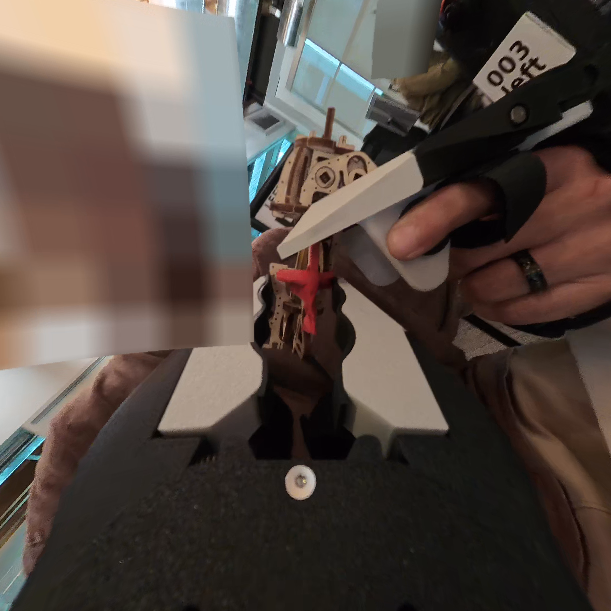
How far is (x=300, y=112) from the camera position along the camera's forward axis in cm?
464.5

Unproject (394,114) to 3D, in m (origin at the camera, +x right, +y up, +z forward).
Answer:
(0.562, 1.201, 1.614)

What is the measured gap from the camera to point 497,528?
1.84 inches

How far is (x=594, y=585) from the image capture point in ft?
0.67

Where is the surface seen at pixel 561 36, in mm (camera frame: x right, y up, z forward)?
(117, 123, 117)

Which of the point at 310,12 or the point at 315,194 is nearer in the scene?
the point at 315,194

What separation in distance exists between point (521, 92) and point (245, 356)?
0.13 m

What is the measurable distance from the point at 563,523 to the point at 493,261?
28.4 cm

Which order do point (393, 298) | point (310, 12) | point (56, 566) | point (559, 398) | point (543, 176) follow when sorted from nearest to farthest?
1. point (56, 566)
2. point (543, 176)
3. point (559, 398)
4. point (393, 298)
5. point (310, 12)

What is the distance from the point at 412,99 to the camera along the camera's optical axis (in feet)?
5.93

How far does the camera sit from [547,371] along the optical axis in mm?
314

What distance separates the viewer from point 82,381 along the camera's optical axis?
2.78 metres

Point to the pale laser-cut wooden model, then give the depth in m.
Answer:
(325, 178), 0.119 m

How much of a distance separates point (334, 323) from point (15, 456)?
3.83 metres

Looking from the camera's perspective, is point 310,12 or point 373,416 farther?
point 310,12

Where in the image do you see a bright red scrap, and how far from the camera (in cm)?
(307, 287), 12.7 cm

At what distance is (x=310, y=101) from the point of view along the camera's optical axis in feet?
15.25

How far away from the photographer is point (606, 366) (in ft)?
0.83

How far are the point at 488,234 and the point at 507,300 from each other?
5.1 cm
